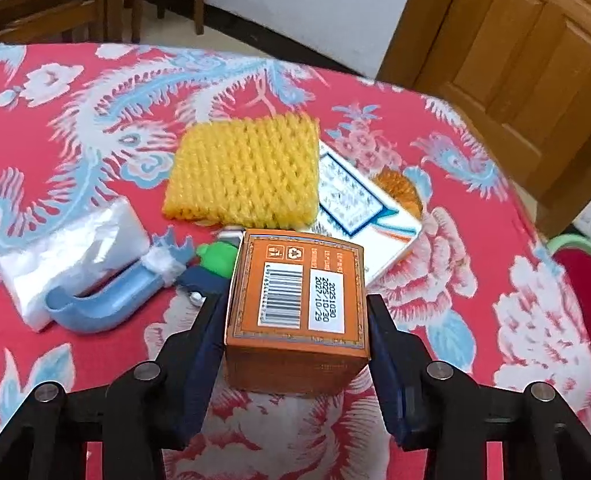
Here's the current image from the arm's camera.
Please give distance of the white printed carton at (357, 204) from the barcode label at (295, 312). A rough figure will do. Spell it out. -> Eighty-five millimetres
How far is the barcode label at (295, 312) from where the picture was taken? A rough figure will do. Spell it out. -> One hundred four millimetres
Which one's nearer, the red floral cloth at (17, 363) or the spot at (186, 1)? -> The red floral cloth at (17, 363)
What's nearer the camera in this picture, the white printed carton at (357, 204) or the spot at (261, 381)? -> The spot at (261, 381)
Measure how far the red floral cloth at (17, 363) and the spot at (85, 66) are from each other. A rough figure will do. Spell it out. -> Two hundred sixty-four millimetres
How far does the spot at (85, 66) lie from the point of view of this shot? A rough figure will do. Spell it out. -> Two hundred fifty-five millimetres
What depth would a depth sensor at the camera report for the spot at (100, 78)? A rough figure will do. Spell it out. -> Two hundred forty-eight millimetres
